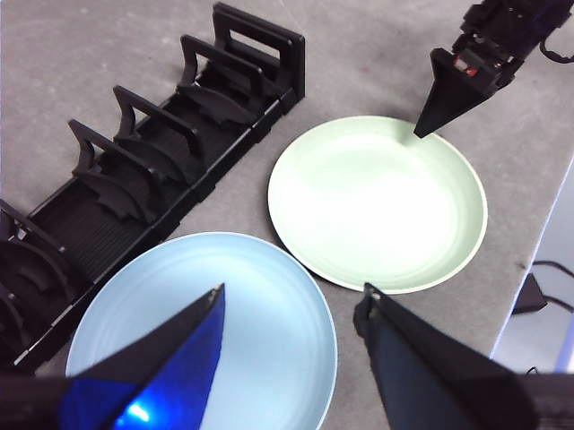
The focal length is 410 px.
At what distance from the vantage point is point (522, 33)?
0.320 meters

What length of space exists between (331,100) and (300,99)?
0.037m

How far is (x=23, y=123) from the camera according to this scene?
1.532 feet

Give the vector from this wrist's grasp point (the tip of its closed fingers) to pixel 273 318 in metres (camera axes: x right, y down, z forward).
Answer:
(-0.017, 0.058, 0.202)

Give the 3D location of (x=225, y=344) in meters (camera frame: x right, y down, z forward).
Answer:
(-0.055, 0.103, 0.327)

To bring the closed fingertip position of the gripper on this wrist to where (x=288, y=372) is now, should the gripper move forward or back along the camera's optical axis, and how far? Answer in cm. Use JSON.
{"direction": "forward", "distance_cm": 18.0}

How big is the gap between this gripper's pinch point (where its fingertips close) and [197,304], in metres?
0.033

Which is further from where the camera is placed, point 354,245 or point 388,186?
point 388,186

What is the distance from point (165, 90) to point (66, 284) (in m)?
0.261

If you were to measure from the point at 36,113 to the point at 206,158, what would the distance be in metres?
0.228

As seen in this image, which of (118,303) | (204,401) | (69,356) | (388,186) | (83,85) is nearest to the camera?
(204,401)

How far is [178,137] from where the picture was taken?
1.414 ft

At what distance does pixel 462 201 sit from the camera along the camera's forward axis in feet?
1.307

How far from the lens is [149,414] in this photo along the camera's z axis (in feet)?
0.255

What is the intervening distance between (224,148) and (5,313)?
23.4 cm

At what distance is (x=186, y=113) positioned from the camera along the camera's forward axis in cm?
45.9

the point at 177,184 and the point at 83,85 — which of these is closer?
the point at 177,184

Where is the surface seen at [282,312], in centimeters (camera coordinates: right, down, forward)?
(-0.9, 8.0, 33.5)

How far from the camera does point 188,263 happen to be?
35.7 cm

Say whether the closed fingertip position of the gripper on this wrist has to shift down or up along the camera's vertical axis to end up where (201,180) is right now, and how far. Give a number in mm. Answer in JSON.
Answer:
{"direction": "up", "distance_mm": 61}

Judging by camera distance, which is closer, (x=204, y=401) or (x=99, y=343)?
(x=204, y=401)

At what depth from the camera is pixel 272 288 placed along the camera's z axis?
34.5 centimetres

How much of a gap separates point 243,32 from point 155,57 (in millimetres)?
145

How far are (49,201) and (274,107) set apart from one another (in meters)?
0.242

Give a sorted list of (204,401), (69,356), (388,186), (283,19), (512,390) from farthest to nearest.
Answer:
(283,19), (388,186), (69,356), (204,401), (512,390)

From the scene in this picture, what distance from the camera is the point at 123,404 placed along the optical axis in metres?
0.068

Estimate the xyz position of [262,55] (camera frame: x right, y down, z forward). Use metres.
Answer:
(-0.034, -0.174, 0.443)
